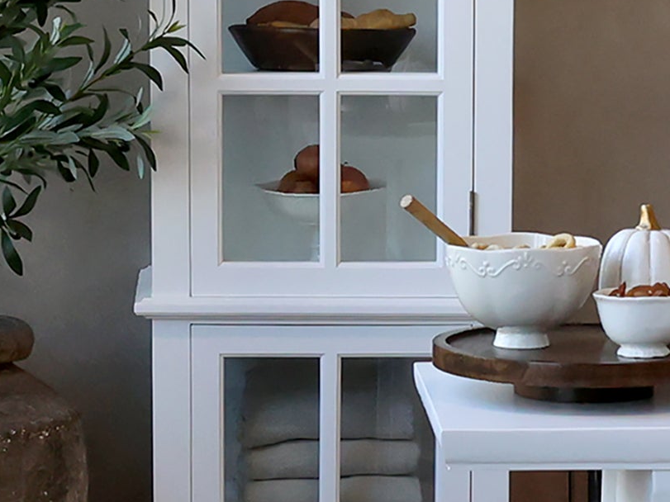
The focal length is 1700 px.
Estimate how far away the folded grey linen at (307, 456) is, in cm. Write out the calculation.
Edge pixels: (244, 461), (420, 455)
Real span ~ 27.6 cm
Span in pixels = sqrt((420 - 244)**2 + (461 - 455)**2) = 176 px
Depth = focal length * real span / span in pixels = 1700 * 27.6 / 176 = 266.6 cm
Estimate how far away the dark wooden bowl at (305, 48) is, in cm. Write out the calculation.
Edge pixels: (229, 31), (414, 36)
Real span ~ 28.6 cm
Span in pixels = sqrt((414 - 229)**2 + (36 - 31)**2) = 185 px
Depth = focal length * real span / span in pixels = 1700 * 28.6 / 185 = 262.8 cm
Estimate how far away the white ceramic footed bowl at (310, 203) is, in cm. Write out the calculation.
Edge pixels: (260, 191), (383, 196)
Real span ~ 19.2 cm
Span in pixels = sqrt((383 - 260)**2 + (196 - 191)**2) = 123 px
Depth = focal length * real span / span in pixels = 1700 * 19.2 / 123 = 265.4 cm
